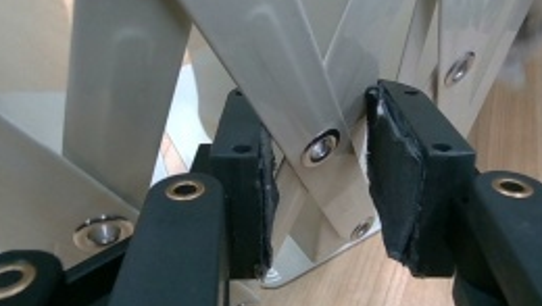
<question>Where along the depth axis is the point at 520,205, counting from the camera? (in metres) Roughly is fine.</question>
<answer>0.07 metres</answer>
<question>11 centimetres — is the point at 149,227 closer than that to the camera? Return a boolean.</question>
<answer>true</answer>
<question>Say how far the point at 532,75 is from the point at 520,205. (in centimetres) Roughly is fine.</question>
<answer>22 centimetres</answer>
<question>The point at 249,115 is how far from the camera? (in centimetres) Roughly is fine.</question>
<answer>9 centimetres</answer>
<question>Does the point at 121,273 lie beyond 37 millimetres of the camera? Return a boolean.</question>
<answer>true</answer>
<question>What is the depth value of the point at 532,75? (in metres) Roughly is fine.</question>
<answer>0.25 metres</answer>
